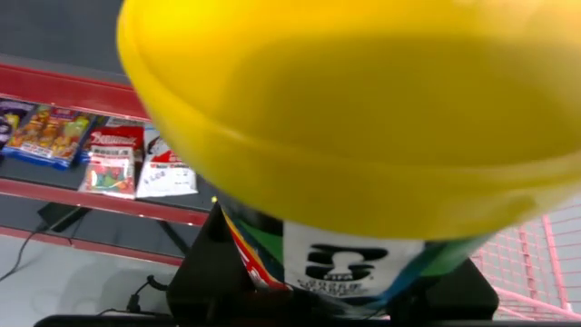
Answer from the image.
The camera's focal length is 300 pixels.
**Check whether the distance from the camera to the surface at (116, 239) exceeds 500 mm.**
yes

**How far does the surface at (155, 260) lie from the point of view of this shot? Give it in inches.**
40.5

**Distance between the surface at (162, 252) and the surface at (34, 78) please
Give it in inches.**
32.5

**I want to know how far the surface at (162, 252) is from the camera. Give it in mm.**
1027

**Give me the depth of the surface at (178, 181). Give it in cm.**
69.2

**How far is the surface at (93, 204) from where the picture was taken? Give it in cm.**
70.3

